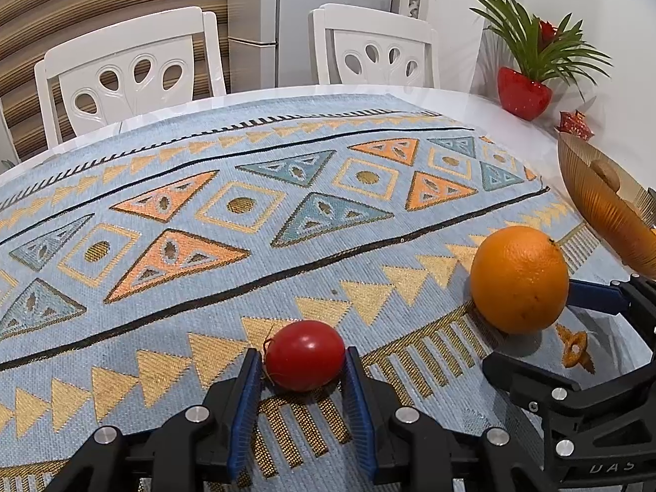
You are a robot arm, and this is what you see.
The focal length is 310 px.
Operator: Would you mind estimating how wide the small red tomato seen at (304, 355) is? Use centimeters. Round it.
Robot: 3 centimeters
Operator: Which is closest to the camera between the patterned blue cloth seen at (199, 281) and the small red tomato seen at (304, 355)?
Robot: the small red tomato
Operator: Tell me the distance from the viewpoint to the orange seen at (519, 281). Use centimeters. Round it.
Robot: 12 centimeters
